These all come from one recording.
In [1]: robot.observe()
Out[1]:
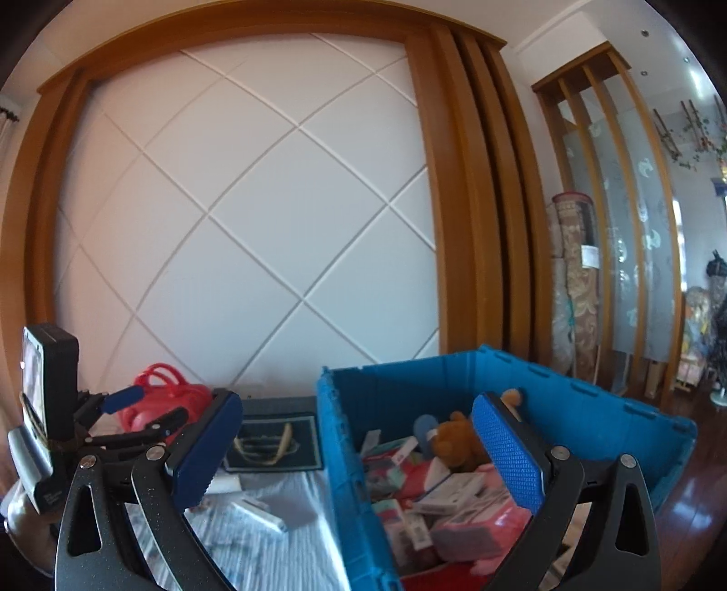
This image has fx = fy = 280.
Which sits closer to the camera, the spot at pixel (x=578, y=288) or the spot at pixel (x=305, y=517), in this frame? spot at pixel (x=305, y=517)
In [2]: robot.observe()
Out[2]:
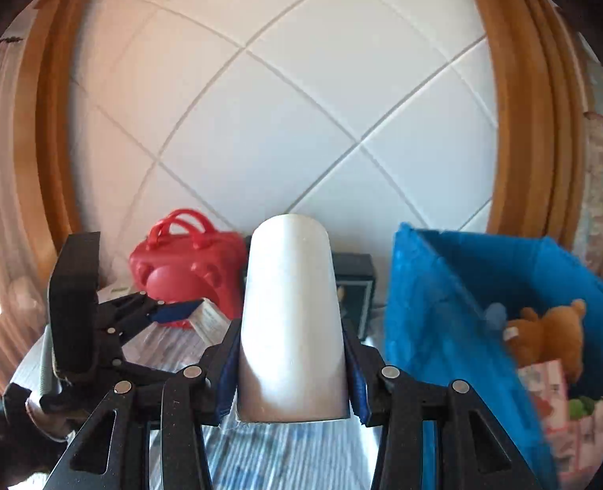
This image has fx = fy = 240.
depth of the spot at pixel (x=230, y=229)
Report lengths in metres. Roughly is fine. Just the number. 0.70
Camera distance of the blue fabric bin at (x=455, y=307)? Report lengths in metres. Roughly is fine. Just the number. 0.18
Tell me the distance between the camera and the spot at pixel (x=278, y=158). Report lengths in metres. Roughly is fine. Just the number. 0.62
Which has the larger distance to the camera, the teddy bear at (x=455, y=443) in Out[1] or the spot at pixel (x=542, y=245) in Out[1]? spot at pixel (x=542, y=245) in Out[1]
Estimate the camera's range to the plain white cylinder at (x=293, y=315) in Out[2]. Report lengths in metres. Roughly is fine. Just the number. 0.09
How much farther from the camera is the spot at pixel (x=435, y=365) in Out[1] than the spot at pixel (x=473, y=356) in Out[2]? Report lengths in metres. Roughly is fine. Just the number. 0.49
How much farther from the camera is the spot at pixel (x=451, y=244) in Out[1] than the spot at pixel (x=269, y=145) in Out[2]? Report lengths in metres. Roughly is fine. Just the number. 0.21
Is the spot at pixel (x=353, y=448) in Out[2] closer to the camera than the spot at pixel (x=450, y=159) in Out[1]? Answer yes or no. yes
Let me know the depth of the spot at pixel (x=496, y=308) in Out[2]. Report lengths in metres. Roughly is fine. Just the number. 0.32
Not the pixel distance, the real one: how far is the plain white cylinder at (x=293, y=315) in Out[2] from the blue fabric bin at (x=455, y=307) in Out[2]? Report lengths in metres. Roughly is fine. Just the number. 0.16
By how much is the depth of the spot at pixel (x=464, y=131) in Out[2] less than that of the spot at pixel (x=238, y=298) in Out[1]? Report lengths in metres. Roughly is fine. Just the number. 0.26
